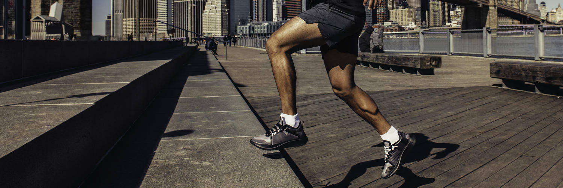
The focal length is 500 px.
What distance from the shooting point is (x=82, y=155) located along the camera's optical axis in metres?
2.67

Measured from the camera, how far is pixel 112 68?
274 inches

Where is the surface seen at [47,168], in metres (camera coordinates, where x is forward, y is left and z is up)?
(2.10, 0.96, -0.30)

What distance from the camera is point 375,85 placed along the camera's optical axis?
8819mm

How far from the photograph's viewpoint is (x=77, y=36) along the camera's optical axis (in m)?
56.5

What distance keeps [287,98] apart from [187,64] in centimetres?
1418

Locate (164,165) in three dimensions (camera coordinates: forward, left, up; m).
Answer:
(2.95, 0.68, -0.42)

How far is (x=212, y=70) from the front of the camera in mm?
11546

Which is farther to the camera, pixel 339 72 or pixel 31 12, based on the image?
pixel 31 12

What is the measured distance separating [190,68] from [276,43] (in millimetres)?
10932

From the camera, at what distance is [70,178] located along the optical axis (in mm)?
2437

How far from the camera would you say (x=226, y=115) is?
4.71 meters

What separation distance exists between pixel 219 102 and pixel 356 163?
2.71 meters

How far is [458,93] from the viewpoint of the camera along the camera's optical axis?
7.08 metres

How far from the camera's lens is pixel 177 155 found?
316cm

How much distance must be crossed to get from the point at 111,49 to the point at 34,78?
16.8 ft

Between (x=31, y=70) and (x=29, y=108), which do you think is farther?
(x=31, y=70)

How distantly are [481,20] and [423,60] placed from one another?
66.9 metres

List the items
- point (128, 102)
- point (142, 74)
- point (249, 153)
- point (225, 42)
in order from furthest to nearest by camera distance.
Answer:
1. point (225, 42)
2. point (142, 74)
3. point (128, 102)
4. point (249, 153)

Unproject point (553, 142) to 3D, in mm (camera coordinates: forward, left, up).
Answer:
(3824, -2161, -386)

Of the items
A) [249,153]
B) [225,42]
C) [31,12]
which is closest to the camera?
[249,153]

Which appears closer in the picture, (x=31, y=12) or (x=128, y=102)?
(x=128, y=102)

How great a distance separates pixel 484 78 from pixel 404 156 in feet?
27.2
